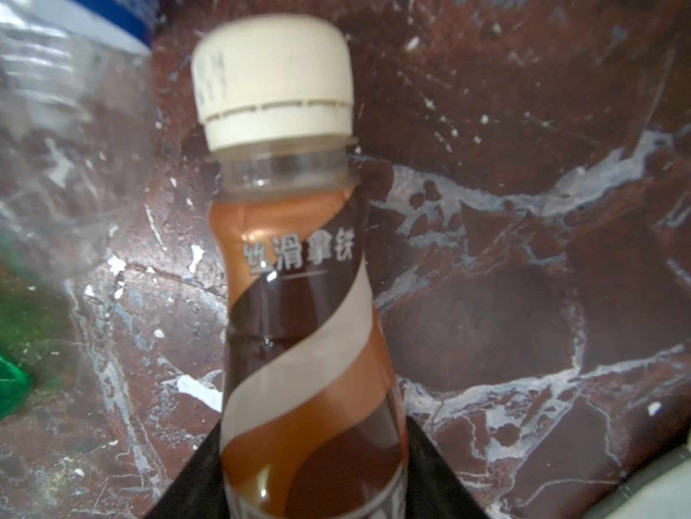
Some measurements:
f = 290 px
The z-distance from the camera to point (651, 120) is 10.1 cm.
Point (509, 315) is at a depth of 12.1 cm.
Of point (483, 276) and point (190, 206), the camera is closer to point (190, 206).
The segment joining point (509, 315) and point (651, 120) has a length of 7.0 cm.
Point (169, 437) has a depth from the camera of 12.2 cm.
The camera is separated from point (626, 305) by 12.6 cm.
